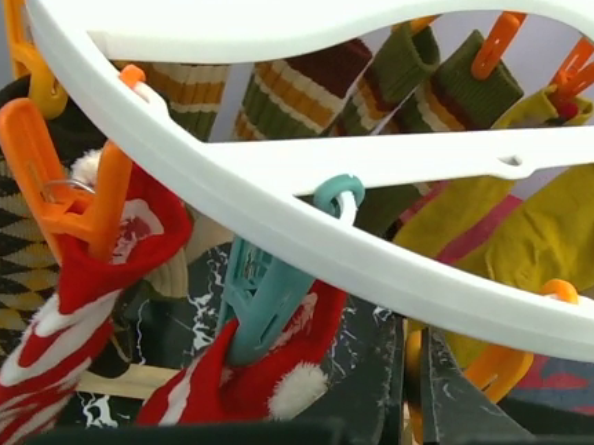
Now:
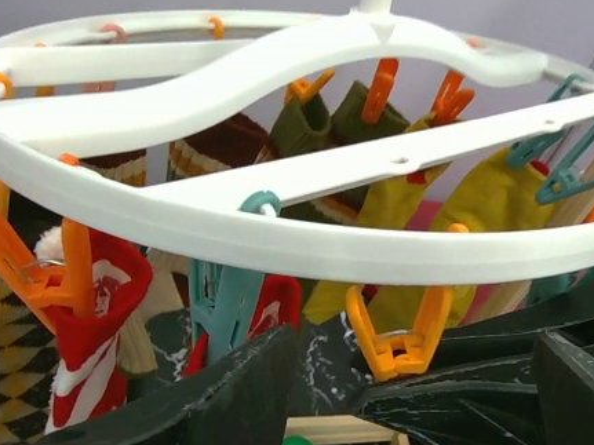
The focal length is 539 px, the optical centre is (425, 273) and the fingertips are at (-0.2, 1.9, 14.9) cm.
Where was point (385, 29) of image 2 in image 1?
out of view
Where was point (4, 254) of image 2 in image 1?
[30, 160]
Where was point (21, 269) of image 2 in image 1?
[45, 183]
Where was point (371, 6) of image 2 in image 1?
out of view
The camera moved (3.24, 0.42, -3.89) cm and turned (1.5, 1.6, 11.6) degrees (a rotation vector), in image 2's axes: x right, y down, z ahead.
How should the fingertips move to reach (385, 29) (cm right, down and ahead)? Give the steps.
Same point in image 1: out of view, so can't triangulate
Depth by eye ≈ 25.2 cm
Right of the camera = (x − centre x) × depth / focal length = (385 − 425) × 25.2 / 539 = -1.9 cm
Down from the camera = (y − centre y) × depth / focal length = (29 − 273) × 25.2 / 539 = -11.4 cm
Offset = (right, down, depth) − fingertips = (-1.9, -11.4, 25.2) − (-0.2, 1.9, 14.9) = (-1.7, -13.3, 10.3) cm
Between the fingers? no
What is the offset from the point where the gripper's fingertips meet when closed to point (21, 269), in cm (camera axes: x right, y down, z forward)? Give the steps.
Same point in image 1: (45, 183)
Lens distortion: small
With the camera's turn undone = (45, 183) rotated by (-1.5, -1.6, -11.6) degrees = (14, 277)
Parallax in y = 277 − 269 = 8 px, too small to triangulate
Depth by eye ≈ 17.7 cm
Right of the camera ≈ -13.5 cm
Down from the camera ≈ -0.1 cm
Offset = (right, down, depth) − fingertips = (-13.5, -0.1, 17.7) − (-0.2, 1.9, 14.9) = (-13.3, -2.0, 2.8) cm
Between the fingers? no
